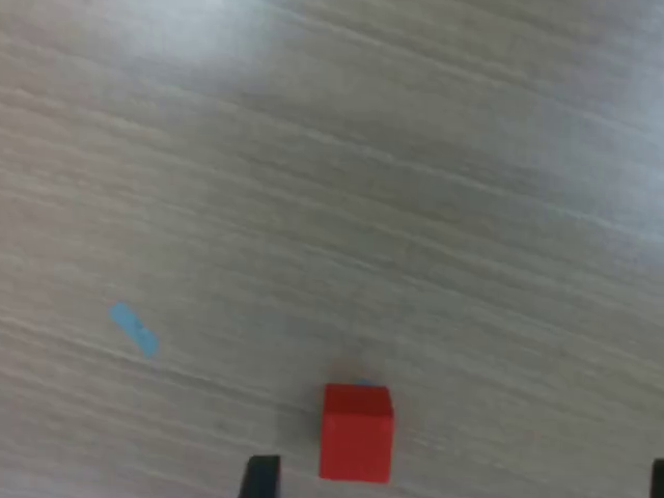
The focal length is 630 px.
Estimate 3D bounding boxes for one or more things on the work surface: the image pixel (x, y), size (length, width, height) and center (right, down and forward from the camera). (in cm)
1. red cube: [358, 430]; [2.6, 2.5, 2.6]; [0.9, 6.7, 23.7] cm

